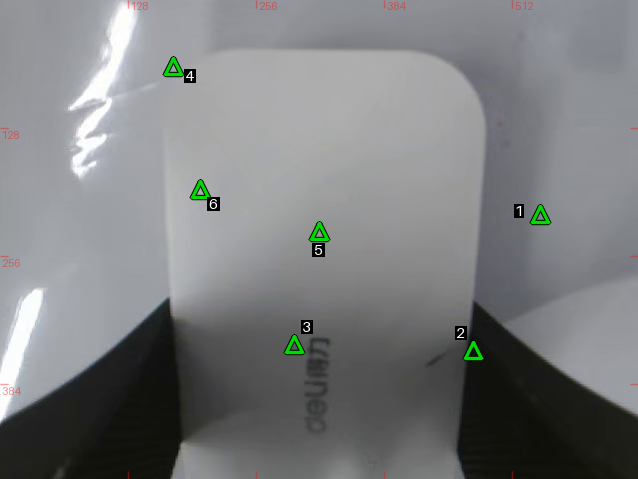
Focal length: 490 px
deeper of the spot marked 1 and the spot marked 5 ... spot marked 1
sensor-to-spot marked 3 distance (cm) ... 9.9
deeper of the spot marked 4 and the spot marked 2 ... spot marked 4
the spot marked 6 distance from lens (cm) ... 9.3
